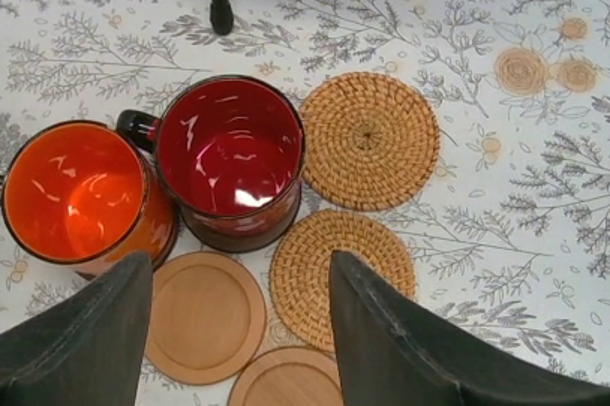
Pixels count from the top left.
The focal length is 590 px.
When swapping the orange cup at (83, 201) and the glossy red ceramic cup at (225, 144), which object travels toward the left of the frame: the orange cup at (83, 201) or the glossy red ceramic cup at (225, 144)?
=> The glossy red ceramic cup.
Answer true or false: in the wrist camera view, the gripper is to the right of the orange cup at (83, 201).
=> True.
